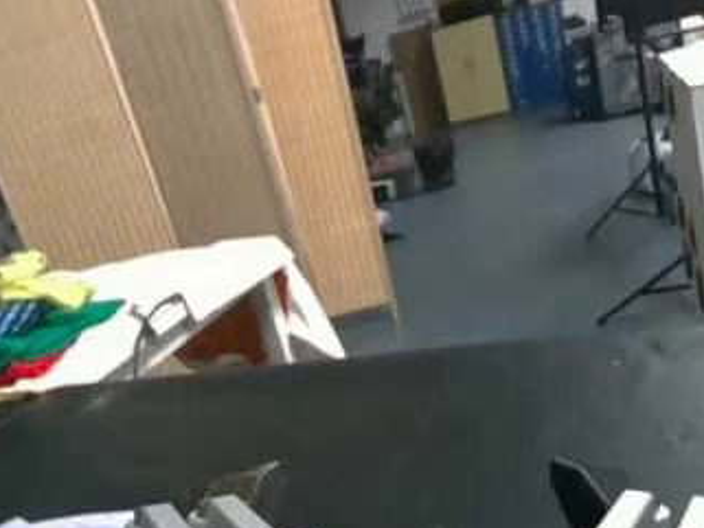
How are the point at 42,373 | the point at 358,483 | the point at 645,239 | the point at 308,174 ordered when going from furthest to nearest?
the point at 645,239 → the point at 308,174 → the point at 42,373 → the point at 358,483

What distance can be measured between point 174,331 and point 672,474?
0.82 meters

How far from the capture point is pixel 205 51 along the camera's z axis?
231.8 centimetres

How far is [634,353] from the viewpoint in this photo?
1.818 ft

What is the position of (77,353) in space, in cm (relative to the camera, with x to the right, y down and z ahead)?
(-36.4, 12.0, 96.7)

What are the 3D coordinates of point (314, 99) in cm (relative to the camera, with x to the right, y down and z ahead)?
(-13.4, -60.1, 270.7)

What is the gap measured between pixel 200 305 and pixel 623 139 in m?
4.58

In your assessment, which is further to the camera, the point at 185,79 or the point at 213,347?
the point at 185,79

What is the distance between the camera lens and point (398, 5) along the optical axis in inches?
287.23

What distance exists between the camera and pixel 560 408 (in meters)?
0.51

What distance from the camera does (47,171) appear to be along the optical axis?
2.49 m

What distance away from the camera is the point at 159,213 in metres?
2.62

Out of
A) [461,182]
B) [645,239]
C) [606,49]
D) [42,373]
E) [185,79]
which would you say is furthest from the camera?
[606,49]

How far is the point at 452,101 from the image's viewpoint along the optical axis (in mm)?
7486

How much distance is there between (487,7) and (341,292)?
17.166 feet

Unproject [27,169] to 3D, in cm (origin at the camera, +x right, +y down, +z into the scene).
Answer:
(-108.0, -31.1, 246.7)

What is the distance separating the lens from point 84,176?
2520mm

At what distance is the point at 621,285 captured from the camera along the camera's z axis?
270.5 cm

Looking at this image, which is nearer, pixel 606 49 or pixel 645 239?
pixel 645 239

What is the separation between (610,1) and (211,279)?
152.3 centimetres

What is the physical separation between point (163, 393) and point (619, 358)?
0.46 meters

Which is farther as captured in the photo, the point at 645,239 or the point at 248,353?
the point at 645,239

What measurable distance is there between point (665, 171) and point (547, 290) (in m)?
0.95
